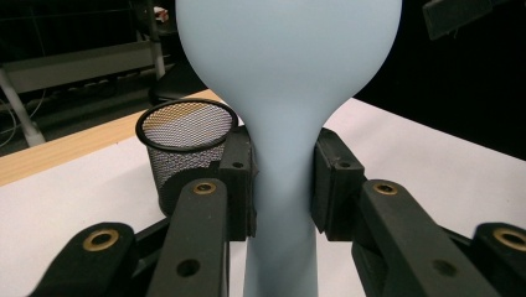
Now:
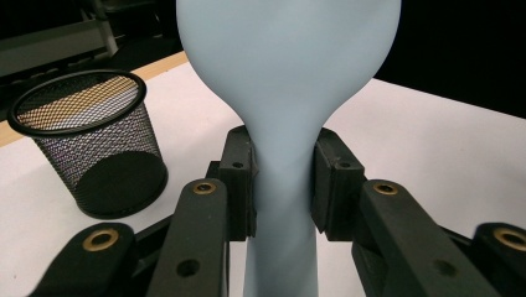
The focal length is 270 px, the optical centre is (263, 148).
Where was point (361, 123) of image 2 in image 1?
[406, 163]
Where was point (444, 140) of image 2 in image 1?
[488, 188]
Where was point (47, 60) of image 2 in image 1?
[103, 72]
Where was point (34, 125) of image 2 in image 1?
[147, 140]
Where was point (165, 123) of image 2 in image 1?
hidden
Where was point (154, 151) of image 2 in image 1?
hidden
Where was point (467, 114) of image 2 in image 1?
[511, 165]
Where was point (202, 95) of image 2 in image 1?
hidden
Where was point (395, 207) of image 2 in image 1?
on the gripper
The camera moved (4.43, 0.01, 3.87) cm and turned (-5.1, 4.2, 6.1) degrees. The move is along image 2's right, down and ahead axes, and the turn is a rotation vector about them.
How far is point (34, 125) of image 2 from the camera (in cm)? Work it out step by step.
In image 1: (147, 140)
Lens distortion: small
Corrected for the turn = (147, 140) rotated by (5.1, -4.2, -6.1) degrees = (121, 129)
Disparity in x = 121 − 34 = 87 px
Pixels from centre = 121 − 263 = -142 px
Depth = (focal length × move right − pixels from centre × move ahead) / disparity = (270 × 4.43 − (-142) × 3.87) / 87 = (1196.1 − (-549.54)) / 87 = 1745.64 / 87 = 20.1 cm
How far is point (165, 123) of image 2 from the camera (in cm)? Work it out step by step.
In image 1: hidden, so can't triangulate
Depth ≈ 33.5 cm
